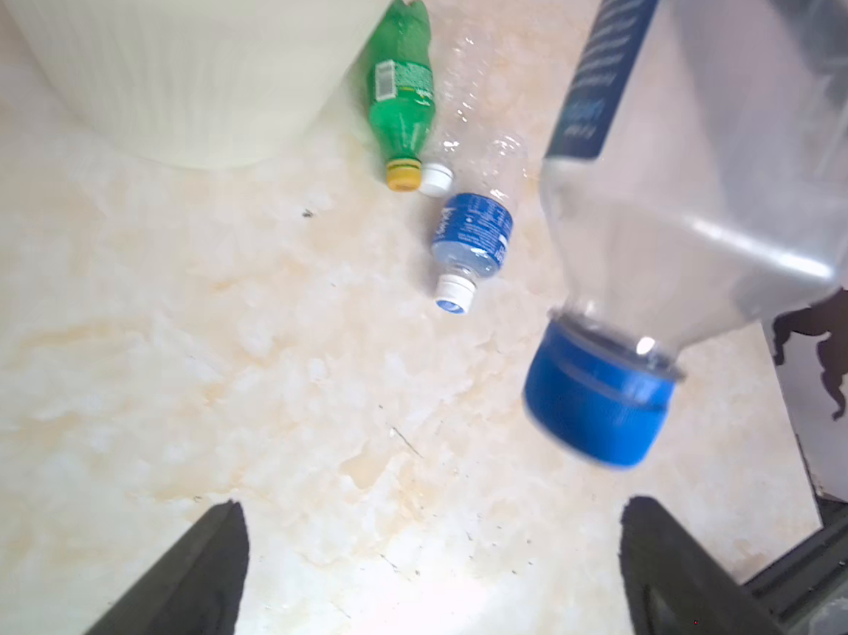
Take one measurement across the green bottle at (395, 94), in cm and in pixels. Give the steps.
Actual size ≈ 5.4 cm
Endpoints: (368, 95), (433, 93)
Size in pixels = √((433 − 368)² + (95 − 93)²) = 65 px
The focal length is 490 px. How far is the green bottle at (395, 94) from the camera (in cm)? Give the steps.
Distance = focal length × actual size / size in pixels = 490 × 5.4 / 65 = 40.7 cm
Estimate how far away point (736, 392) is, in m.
0.59
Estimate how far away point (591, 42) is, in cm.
10.2
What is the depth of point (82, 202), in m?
0.34
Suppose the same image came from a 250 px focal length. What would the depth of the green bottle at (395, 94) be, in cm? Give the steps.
Distance = focal length × actual size / size in pixels = 250 × 5.4 / 65 = 20.8 cm
